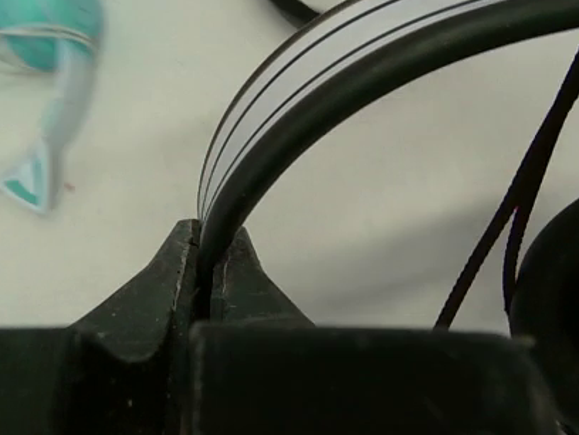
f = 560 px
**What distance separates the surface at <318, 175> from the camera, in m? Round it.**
Estimated at 0.35 m.

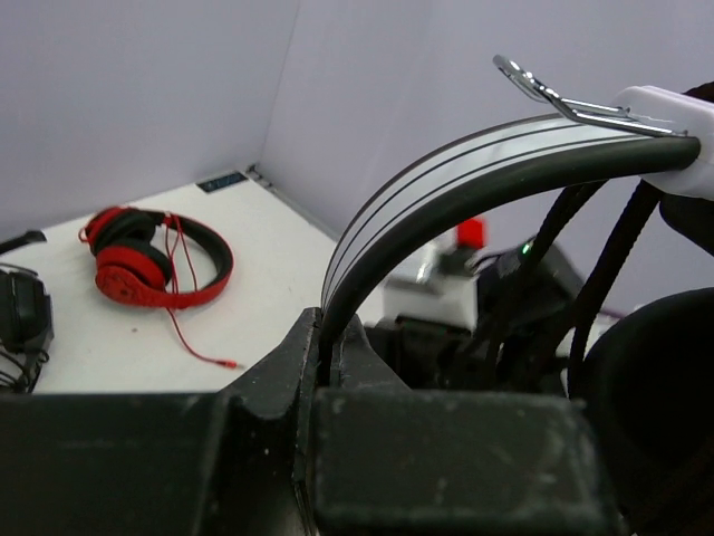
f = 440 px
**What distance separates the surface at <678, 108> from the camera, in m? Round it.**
Estimated at 0.09 m.

